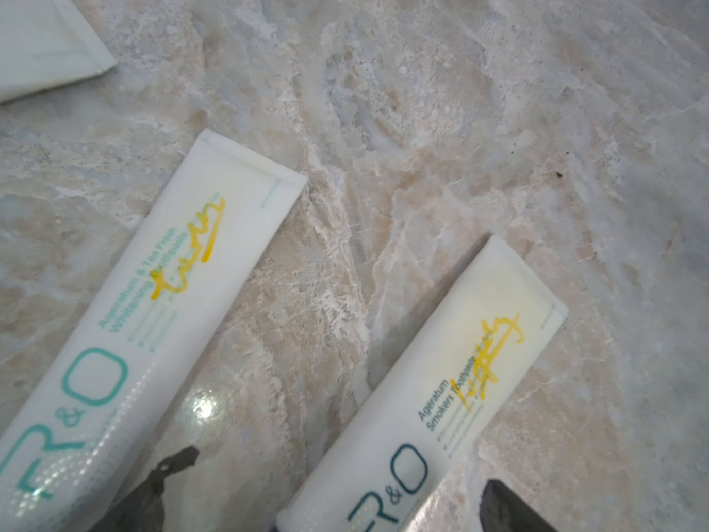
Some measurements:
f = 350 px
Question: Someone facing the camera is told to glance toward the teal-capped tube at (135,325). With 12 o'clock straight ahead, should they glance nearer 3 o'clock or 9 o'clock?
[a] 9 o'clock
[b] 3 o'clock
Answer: b

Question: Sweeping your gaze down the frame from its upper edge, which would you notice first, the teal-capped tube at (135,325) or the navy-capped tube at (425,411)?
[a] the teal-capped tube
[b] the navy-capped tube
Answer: a

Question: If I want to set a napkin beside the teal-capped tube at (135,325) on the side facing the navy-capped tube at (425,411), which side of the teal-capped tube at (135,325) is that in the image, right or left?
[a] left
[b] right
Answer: b

